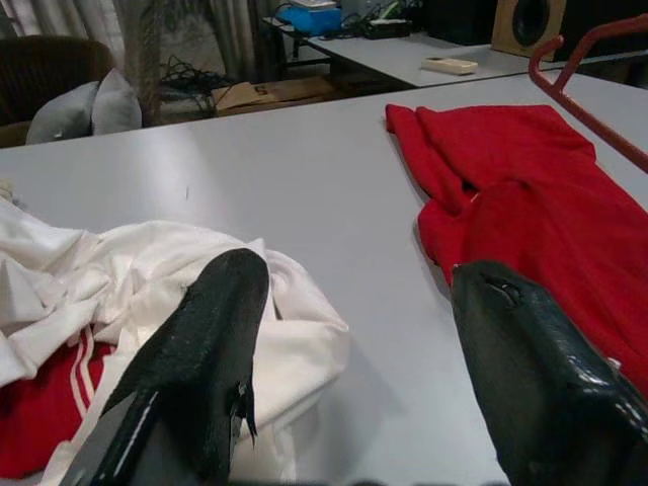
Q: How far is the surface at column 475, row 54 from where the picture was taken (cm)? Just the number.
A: 99.2
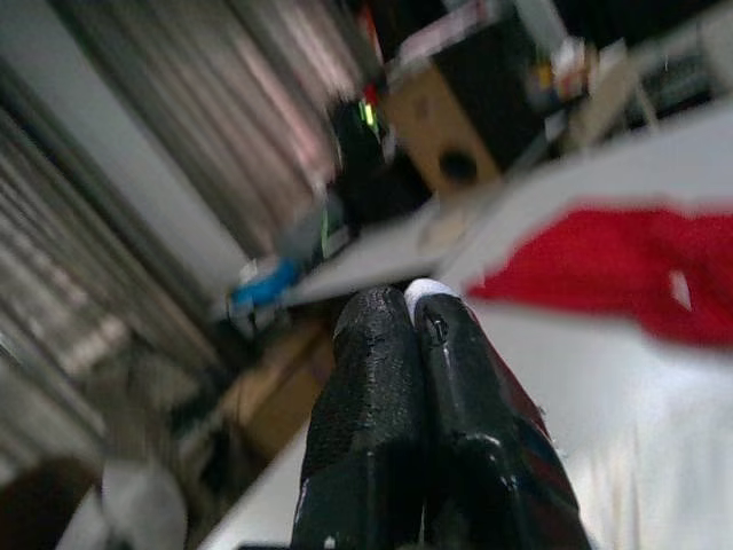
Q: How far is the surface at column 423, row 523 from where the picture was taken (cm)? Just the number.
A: 6.4
